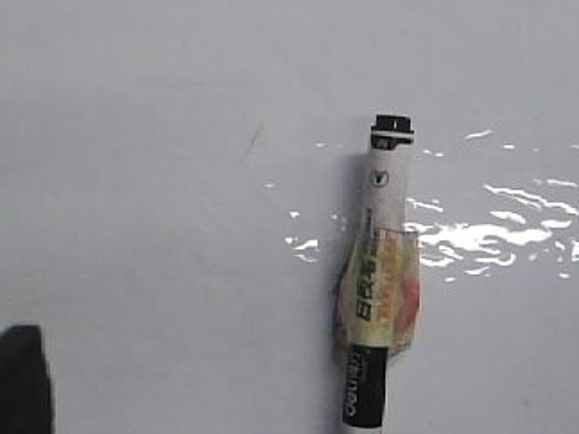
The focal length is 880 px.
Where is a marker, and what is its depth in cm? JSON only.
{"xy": [389, 146], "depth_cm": 30.0}
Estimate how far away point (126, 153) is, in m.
0.318
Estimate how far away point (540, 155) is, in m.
0.336
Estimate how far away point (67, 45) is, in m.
0.318
